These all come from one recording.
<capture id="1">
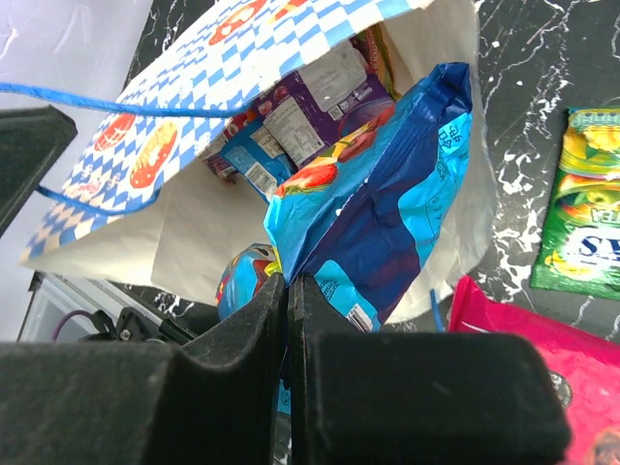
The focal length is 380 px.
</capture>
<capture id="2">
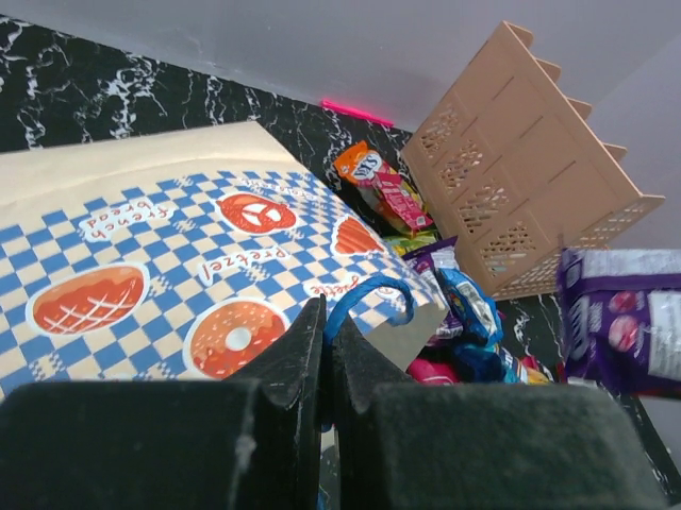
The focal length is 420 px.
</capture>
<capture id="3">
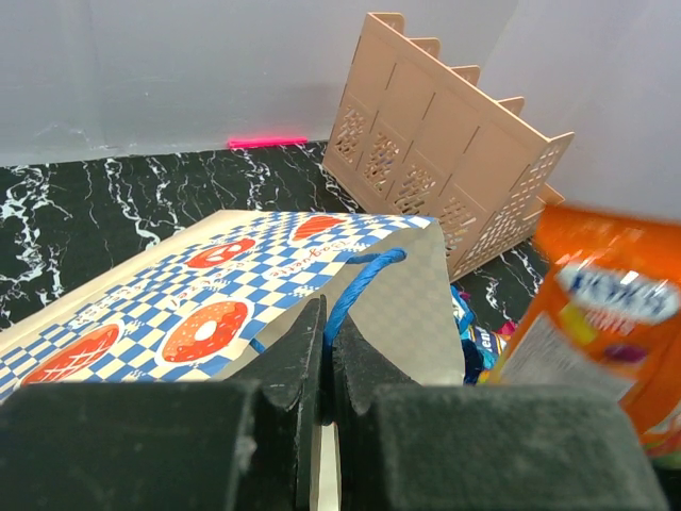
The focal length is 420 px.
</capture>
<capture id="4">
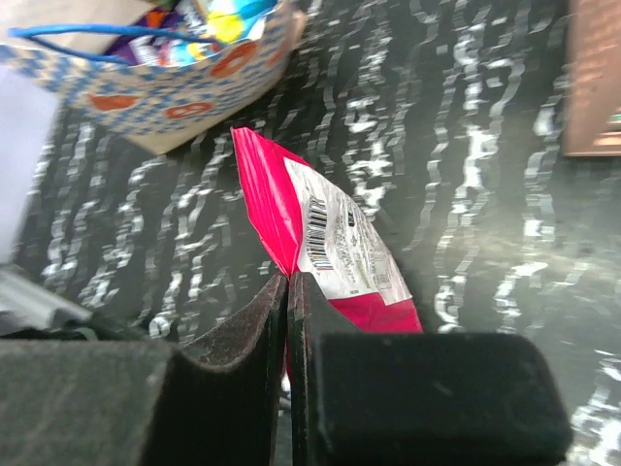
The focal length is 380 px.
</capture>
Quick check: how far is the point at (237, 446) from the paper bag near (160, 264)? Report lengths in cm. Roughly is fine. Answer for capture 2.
21 centimetres
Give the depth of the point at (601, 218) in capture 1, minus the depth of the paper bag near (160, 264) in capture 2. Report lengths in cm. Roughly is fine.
10 centimetres
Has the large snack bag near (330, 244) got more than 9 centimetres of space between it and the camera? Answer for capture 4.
Yes
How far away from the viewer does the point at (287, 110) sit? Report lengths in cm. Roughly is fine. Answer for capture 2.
71 centimetres
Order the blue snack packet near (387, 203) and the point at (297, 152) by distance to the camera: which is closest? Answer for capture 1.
The blue snack packet near (387, 203)
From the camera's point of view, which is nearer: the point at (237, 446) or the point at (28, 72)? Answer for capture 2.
The point at (237, 446)
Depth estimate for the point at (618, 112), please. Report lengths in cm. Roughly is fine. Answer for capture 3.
71 centimetres
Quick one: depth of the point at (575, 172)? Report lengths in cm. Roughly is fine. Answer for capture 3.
80 centimetres
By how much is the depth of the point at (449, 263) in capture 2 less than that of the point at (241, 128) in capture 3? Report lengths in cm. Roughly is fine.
16 centimetres
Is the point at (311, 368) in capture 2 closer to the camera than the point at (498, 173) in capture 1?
Yes
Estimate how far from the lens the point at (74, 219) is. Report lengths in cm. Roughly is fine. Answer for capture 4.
61 centimetres
